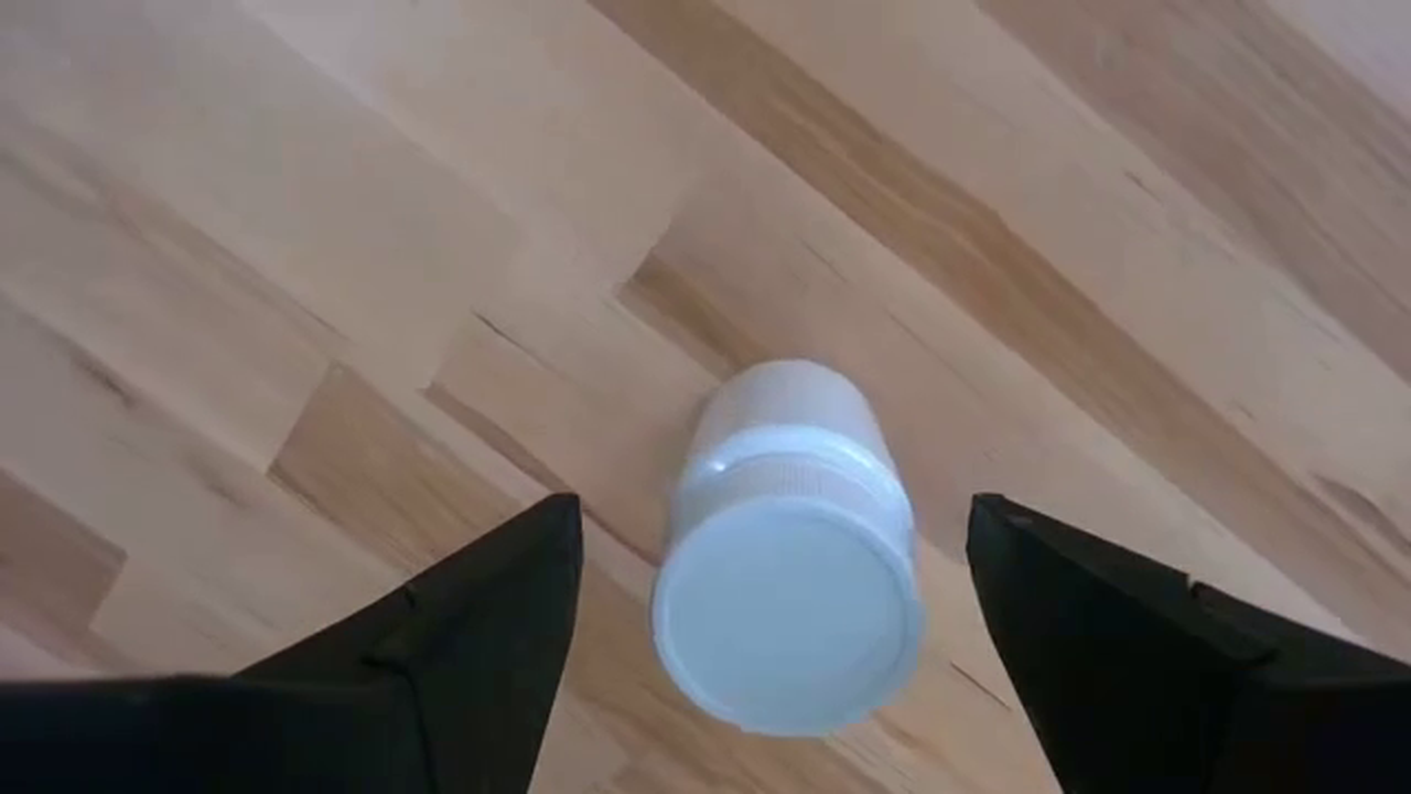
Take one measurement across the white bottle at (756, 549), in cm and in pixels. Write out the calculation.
Real size ≈ 3.1 cm
Endpoints: (671, 549), (911, 549)
Size in pixels = 911 − 671 = 240 px
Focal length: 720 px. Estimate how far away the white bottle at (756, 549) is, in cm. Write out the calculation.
Distance = focal length × real size ÷ size in pixels = 720 × 3.1 ÷ 240 = 9.3 cm
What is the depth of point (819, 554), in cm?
9.0
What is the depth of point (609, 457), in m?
0.165
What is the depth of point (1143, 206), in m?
0.140
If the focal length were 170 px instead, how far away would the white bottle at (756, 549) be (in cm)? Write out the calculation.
Distance = focal length × real size ÷ size in pixels = 170 × 3.1 ÷ 240 = 2.2 cm
